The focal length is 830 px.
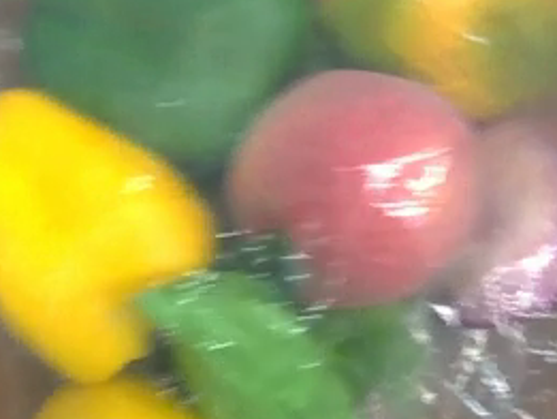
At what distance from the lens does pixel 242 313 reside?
0.771 ft

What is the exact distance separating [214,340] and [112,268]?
0.122 ft

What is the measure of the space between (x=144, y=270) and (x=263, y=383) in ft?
0.158

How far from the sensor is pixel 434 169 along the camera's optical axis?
0.235 metres

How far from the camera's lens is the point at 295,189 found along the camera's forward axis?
239 mm

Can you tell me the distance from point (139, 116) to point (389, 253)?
0.088 m

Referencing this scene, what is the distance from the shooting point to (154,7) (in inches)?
10.38

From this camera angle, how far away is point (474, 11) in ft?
0.861

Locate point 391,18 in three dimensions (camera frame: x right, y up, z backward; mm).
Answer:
(33, 55, -260)

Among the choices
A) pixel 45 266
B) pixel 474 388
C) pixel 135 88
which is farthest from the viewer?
pixel 474 388

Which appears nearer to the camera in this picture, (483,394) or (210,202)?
(210,202)

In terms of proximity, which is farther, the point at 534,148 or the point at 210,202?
the point at 534,148

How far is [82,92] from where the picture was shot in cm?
26.2

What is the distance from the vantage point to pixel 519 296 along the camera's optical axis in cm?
28.8

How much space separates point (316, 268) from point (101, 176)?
0.225ft

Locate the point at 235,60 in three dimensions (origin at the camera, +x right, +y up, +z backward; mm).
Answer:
(-14, 44, -263)

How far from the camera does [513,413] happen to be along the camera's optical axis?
0.981 feet

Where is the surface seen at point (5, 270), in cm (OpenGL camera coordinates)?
(-8.1, -1.8, -24.1)

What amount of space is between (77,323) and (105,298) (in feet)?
0.039

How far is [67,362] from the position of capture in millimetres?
249

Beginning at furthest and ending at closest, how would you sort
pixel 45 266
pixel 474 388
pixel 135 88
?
pixel 474 388, pixel 135 88, pixel 45 266

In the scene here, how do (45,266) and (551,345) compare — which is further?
(551,345)

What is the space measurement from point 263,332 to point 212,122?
68 mm
